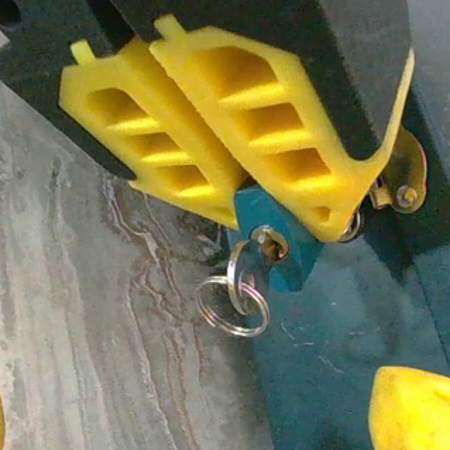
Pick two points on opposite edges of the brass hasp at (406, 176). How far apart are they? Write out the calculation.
True size ≈ 1.5 cm
Opposite edges: (392, 206), (421, 146)
Size in pixels = √((421 - 392)² + (206 - 146)²) = 67 px
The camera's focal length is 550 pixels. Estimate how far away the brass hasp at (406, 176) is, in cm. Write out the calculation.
Depth = focal length · true size / size in pixels = 550 · 1.5 / 67 = 12.3 cm
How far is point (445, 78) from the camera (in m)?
0.149
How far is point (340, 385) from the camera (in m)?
0.142
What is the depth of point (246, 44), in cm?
7.1
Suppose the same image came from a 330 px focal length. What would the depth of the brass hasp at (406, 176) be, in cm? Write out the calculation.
Depth = focal length · true size / size in pixels = 330 · 1.5 / 67 = 7.4 cm
